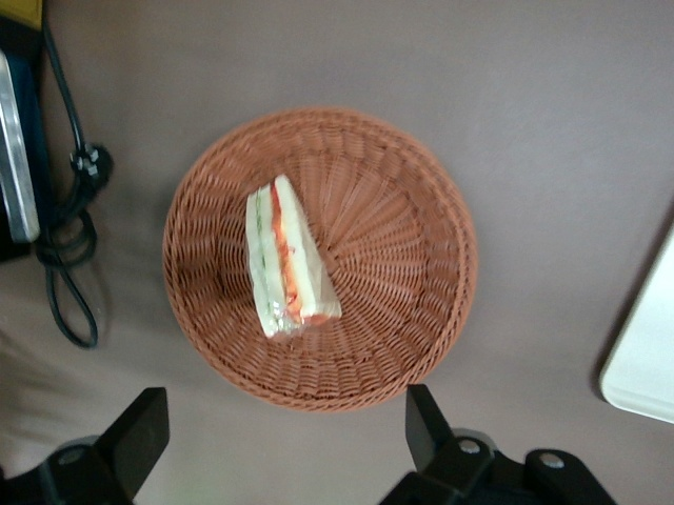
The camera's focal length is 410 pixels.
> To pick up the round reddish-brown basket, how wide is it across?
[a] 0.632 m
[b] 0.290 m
b
